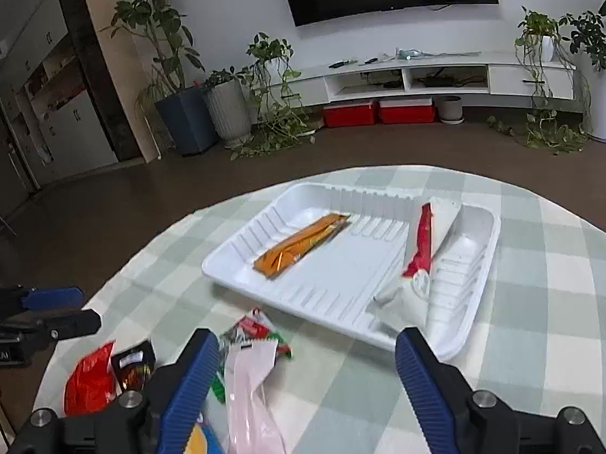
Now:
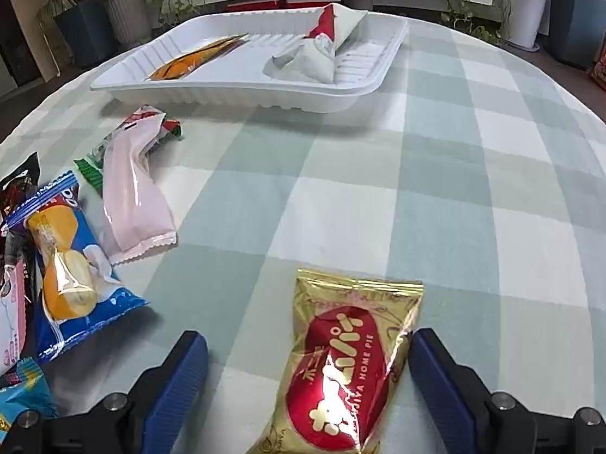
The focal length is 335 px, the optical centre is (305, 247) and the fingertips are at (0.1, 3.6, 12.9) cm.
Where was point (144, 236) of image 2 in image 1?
out of view
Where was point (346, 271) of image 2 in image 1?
out of view
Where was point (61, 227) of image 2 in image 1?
[196, 451]
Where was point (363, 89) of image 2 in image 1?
[452, 352]
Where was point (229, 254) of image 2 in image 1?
out of view
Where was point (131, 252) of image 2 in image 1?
out of view
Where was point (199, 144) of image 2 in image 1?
[307, 372]
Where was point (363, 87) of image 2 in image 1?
[452, 350]
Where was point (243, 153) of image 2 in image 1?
[344, 392]
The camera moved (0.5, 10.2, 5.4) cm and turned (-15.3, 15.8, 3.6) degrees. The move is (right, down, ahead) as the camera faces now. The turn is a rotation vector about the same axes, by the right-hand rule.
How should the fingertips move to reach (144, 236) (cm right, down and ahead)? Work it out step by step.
Match in image 1: out of view, so can't triangulate
Depth ≈ 16.2 cm
Right of the camera ≈ -8.6 cm
Down from the camera ≈ -0.6 cm
From the fingertips = (right, down, depth) - fingertips = (-8.6, -0.6, 16.2) - (0.1, 3.6, 12.9) = (-8.7, -4.2, 3.3) cm
If I closed now, would that point be between the fingertips? no
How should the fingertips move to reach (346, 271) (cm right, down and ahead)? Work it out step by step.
Match in image 1: out of view, so can't triangulate
Depth ≈ 14.6 cm
Right of the camera = (x - centre x) × depth / focal length = (346 - 305) × 14.6 / 335 = 1.8 cm
Down from the camera = (y - centre y) × depth / focal length = (271 - 247) × 14.6 / 335 = 1.0 cm
From the fingertips = (right, down, depth) - fingertips = (1.8, 1.0, 14.6) - (0.1, 3.6, 12.9) = (1.7, -2.6, 1.7) cm
If I closed now, would that point be between the fingertips? no
